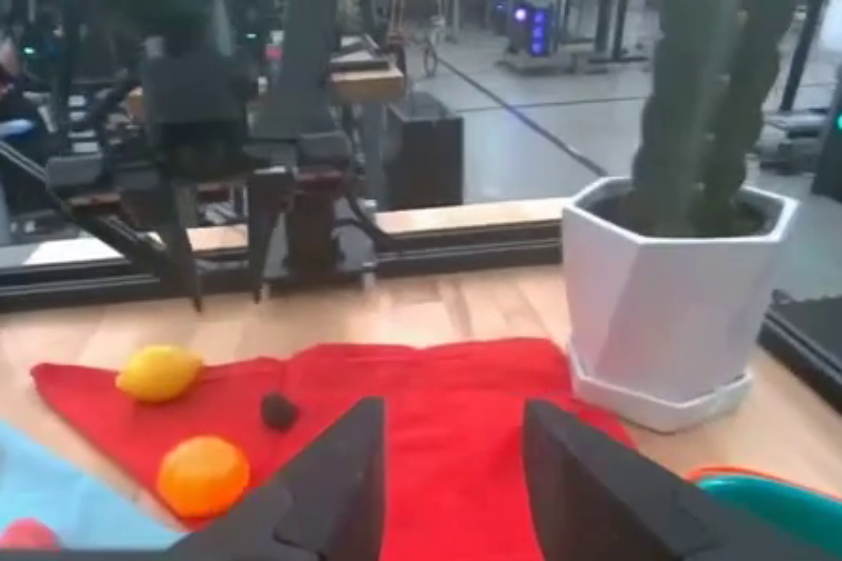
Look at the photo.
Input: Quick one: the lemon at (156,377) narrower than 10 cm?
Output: Yes
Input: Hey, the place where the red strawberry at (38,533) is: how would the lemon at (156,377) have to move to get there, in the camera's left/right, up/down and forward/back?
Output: 2.1 cm left; 7.9 cm down; 11.8 cm back
